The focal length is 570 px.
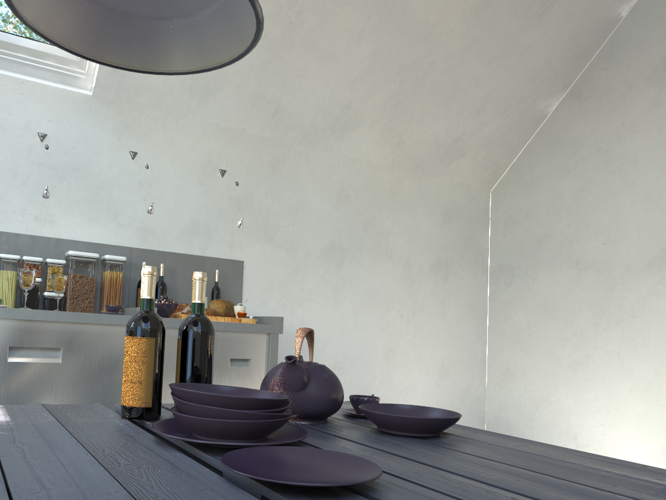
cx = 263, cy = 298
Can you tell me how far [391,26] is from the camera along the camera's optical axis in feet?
11.9

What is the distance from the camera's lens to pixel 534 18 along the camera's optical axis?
390cm

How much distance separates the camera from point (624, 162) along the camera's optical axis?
404cm

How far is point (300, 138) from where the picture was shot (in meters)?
4.05

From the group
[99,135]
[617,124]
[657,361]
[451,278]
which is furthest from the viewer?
[451,278]

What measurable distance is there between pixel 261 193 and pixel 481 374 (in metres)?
2.53

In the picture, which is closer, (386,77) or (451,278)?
(386,77)

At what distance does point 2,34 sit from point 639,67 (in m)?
4.18

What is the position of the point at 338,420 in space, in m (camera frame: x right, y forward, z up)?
(0.19, 1.43, -0.31)

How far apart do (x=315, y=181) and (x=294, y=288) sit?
81cm

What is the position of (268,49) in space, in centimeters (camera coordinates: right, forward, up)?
(5, 351, 154)

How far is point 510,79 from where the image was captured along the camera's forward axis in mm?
4213

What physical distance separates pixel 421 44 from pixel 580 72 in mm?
1492

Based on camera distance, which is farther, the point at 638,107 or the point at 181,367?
the point at 638,107

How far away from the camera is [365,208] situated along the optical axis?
437 cm

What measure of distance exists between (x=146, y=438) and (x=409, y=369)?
3.74 metres

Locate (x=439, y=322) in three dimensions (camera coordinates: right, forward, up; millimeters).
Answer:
(1456, 4697, -198)

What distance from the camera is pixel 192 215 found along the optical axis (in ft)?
12.1

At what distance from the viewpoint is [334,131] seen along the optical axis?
13.5 ft

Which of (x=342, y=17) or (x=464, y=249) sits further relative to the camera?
(x=464, y=249)

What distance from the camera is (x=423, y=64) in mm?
3911

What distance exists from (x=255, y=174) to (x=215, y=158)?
310mm

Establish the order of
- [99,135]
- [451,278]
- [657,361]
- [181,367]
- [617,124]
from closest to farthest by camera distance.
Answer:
[181,367] → [99,135] → [657,361] → [617,124] → [451,278]
